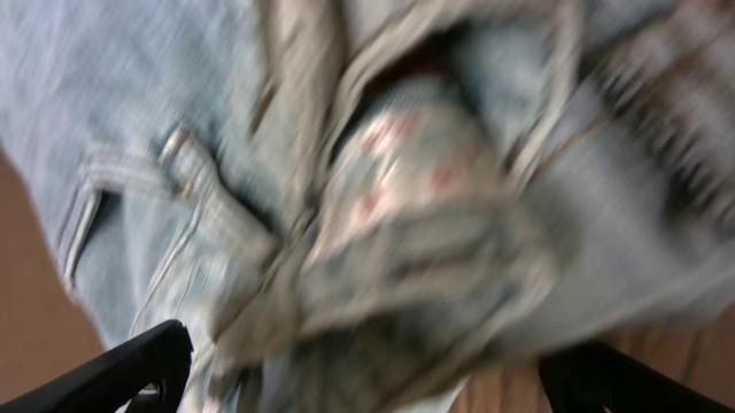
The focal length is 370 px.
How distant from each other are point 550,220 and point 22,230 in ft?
1.005

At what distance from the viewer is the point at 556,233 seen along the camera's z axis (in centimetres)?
6.1

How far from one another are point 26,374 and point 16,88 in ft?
0.677

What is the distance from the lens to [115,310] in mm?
147

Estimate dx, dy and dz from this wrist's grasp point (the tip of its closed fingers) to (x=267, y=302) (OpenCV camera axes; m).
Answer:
(-0.022, -0.012, -0.008)

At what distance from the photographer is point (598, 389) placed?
72mm

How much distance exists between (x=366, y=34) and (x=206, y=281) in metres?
0.081

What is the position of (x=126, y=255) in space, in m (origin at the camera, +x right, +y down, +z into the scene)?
(-0.090, 0.019, 0.140)

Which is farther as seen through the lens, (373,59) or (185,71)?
(185,71)

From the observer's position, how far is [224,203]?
102 millimetres

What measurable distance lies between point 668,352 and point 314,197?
3.89 inches

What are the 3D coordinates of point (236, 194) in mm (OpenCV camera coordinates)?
(-35, -3, 101)

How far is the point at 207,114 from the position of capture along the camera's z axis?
10.2 centimetres

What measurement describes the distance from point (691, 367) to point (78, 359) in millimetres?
357

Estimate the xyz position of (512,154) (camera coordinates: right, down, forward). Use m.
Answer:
(0.026, -0.009, 0.065)

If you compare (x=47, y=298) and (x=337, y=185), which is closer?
(x=337, y=185)

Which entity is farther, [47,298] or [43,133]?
[47,298]

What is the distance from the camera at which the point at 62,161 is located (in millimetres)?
143

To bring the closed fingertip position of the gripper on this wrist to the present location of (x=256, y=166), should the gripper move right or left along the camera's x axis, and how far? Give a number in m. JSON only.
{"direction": "left", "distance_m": 0.025}

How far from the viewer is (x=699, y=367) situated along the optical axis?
0.092 meters

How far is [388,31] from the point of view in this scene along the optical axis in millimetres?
67

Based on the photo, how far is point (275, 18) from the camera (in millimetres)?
73

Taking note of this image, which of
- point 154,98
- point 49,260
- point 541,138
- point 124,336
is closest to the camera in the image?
point 541,138

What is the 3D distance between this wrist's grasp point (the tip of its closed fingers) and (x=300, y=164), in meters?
0.048

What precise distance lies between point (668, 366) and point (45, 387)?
0.448ft

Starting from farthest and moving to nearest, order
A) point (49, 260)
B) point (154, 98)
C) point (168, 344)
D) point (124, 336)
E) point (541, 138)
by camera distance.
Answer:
point (49, 260) > point (124, 336) > point (154, 98) > point (168, 344) > point (541, 138)

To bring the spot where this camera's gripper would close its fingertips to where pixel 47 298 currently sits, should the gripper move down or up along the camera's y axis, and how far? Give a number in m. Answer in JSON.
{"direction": "down", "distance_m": 0.030}
